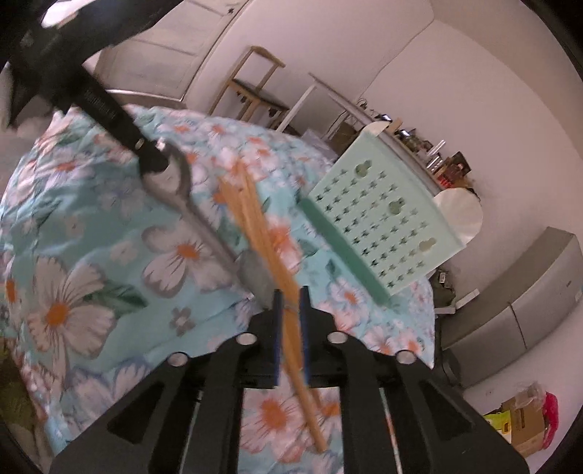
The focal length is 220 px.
**What's the range from the camera to the spot at 288,237? I need it in mm. A rough figure will do.**
225 mm

**Depth estimate for the spot at 281,280, please. I need it in mm. A rough figure will do.**
187 mm

**What distance is the spot at 367,217 from the camera at? I need it in mm. A rough figure will do.**
262 mm

**How far from the camera would you say the spot at 159,178 is? I need it in mm. A rough figure will do.**
159 mm

**Which object lies further away from the lens, the spot at 345,147 or the spot at 419,345?**
The spot at 345,147

**Tell me the distance between the camera and the spot at 164,88. I need it in mm. A rough figure will do.**
1254 mm

**Could you work out the distance between the spot at 419,345 and the spot at 281,280? I need it in mm. A rough figure will do.**
240 mm

